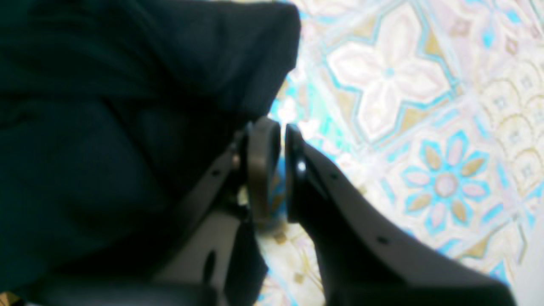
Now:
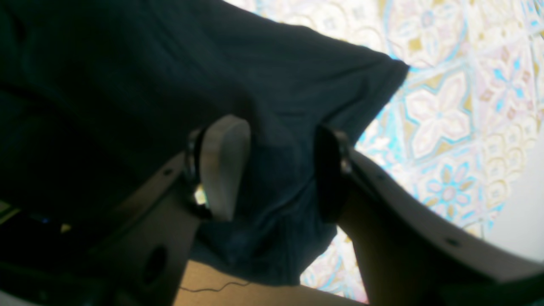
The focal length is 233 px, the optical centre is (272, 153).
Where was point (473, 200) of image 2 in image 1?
[493, 189]
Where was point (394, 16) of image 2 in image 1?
out of view
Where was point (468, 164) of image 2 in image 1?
[465, 133]
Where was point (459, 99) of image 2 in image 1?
[414, 43]
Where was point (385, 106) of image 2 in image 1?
[298, 77]
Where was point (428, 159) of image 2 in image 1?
[393, 138]
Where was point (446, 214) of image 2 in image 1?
[452, 217]
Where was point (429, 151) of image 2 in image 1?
[391, 126]
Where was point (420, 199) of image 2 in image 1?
[397, 201]
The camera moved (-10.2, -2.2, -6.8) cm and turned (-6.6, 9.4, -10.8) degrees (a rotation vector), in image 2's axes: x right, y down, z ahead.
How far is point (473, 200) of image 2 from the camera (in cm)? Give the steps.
In image 1: (493, 189)
Lens distortion: small
Corrected for the turn = (493, 189) rotated by (6.6, -9.4, 10.8) degrees = (420, 191)
Shift in x = 420 - 473 = -53 px
Pixels from centre = 420 - 272 = 148 px
Depth = (focal length * move right - pixels from centre * move ahead) / shift = (233 * (-10.2) - 148 * (-6.8)) / (-53) = (-2376.6 - (-1006.4)) / (-53) = -1370.2 / (-53) = 25.9 cm
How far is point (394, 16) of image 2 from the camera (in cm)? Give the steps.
In image 1: out of view, so can't triangulate
Estimated depth: about 20.1 cm
